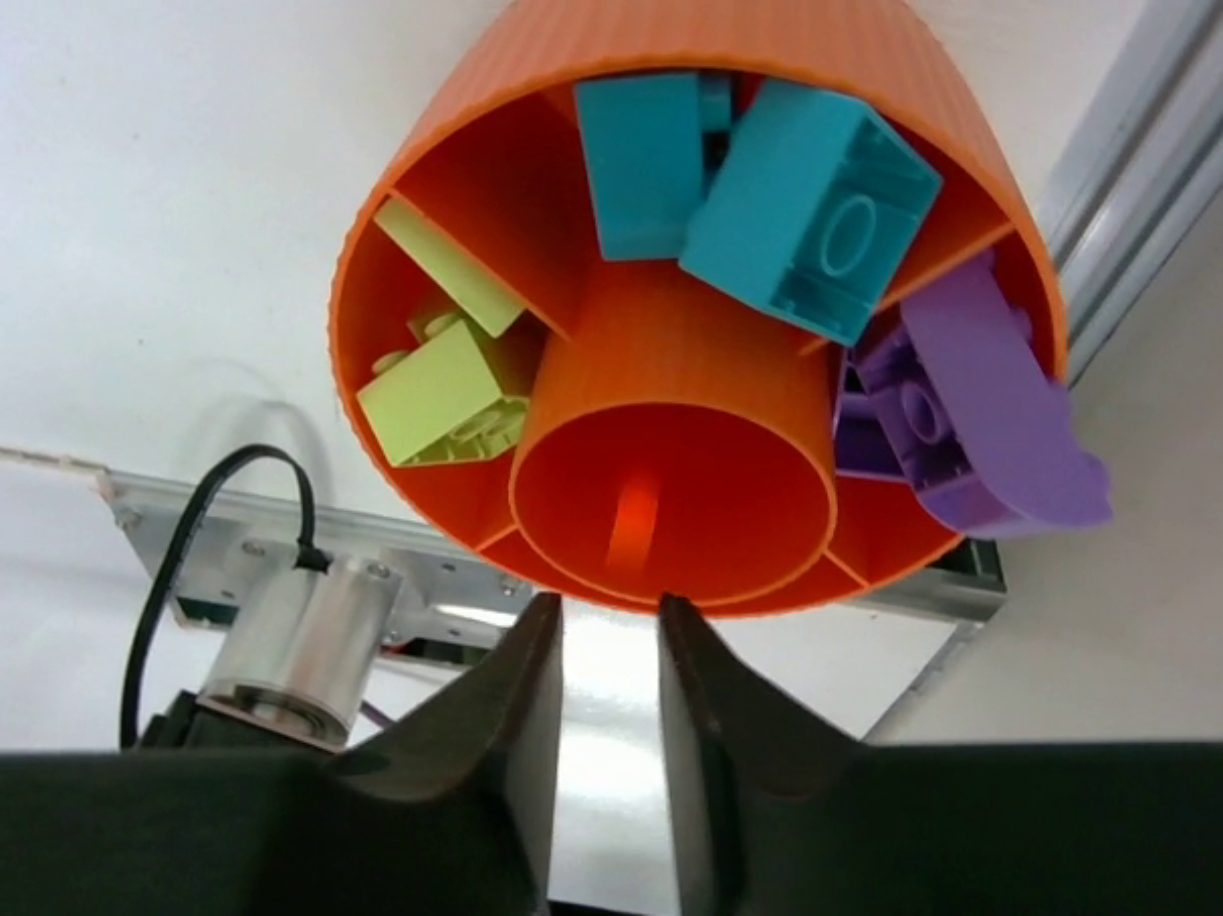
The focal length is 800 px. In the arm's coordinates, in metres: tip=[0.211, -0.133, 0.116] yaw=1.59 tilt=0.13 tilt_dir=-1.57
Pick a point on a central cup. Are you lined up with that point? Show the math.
Central cup: pixel (671, 485)
Going straight down, the gripper lands at: (666, 230)
Gap right in the picture ≈ 0.009 m
Gap up in the picture ≈ -0.017 m
Picture right, in the arm's axes = (cos(yaw), sin(yaw)) = (cos(1.59), sin(1.59)) = (-0.019, 1.000)
Picture up, in the arm's axes = (-sin(yaw), cos(yaw)) = (-1.000, -0.019)
Move = gap right * picture right + gap up * picture up = 0.009 * (-0.019, 1.000) + (-0.017) * (-1.000, -0.019) = (0.017, 0.009) m
Goal = tip + move = (0.211, -0.133) + (0.017, 0.009) = (0.228, -0.124) m
Distance to move = sqrt(0.017^2 + 0.009^2) = 0.019 m
Lined up (within 0.02 m)? 0.019 < 0.02, so yes
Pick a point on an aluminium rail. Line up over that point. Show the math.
Aluminium rail: pixel (1155, 142)
Going straight down, the gripper lands at: (666, 230)
Gap right in the picture ≈ 0.135 m
Gap up in the picture ≈ 0.024 m
Picture right, in the arm's axes = (cos(yaw), sin(yaw)) = (cos(1.59), sin(1.59)) = (-0.019, 1.000)
Picture up, in the arm's axes = (-sin(yaw), cos(yaw)) = (-1.000, -0.019)
Move = gap right * picture right + gap up * picture up = 0.135 * (-0.019, 1.000) + 0.024 * (-1.000, -0.019) = (-0.027, 0.135) m
Goal = tip + move = (0.211, -0.133) + (-0.027, 0.135) = (0.184, 0.002) m
Distance to move = sqrt((-0.027)^2 + 0.135^2) = 0.138 m
Lined up to begin with (within 0.02 m)? 0.138 >= 0.02, so no
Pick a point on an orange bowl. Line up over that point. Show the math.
Orange bowl: pixel (711, 37)
Going straight down, the gripper lands at: (666, 230)
Gap right in the picture ≈ 0.011 m
Gap up in the picture ≈ 0.084 m
Picture right, in the arm's axes = (cos(yaw), sin(yaw)) = (cos(1.59), sin(1.59)) = (-0.019, 1.000)
Picture up, in the arm's axes = (-sin(yaw), cos(yaw)) = (-1.000, -0.019)
Move = gap right * picture right + gap up * picture up = 0.011 * (-0.019, 1.000) + 0.084 * (-1.000, -0.019) = (-0.084, 0.009) m
Goal = tip + move = (0.211, -0.133) + (-0.084, 0.009) = (0.127, -0.124) m
Distance to move = sqrt((-0.084)^2 + 0.009^2) = 0.084 m
Lined up to begin with (within 0.02 m)? 0.084 >= 0.02, so no
